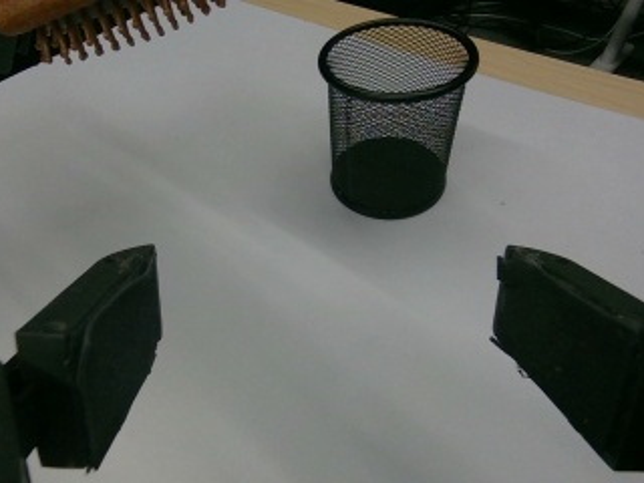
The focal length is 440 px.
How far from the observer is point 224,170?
34.7 cm

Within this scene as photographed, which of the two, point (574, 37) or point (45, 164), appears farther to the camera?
point (574, 37)

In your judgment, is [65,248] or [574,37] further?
[574,37]

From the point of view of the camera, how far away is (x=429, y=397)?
8.94 inches

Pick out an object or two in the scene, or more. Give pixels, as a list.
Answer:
- mesh cup (397,115)

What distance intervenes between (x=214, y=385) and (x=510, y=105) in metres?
0.32

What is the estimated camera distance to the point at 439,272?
0.902 ft

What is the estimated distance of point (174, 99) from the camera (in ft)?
1.36

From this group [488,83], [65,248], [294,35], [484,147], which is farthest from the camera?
[294,35]

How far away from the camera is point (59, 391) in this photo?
61 millimetres

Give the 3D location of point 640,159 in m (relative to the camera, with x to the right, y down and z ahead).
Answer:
(0.224, -0.058, 0.325)

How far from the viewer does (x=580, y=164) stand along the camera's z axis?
0.33 metres

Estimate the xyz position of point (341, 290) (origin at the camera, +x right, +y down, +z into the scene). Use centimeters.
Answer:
(1.1, 3.0, 27.0)

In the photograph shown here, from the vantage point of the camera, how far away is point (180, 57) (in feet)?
1.53

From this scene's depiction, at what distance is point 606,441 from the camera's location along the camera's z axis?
73 mm

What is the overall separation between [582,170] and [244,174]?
0.25 meters

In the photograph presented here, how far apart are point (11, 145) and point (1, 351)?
0.23 m

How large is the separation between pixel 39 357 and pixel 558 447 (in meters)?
0.23
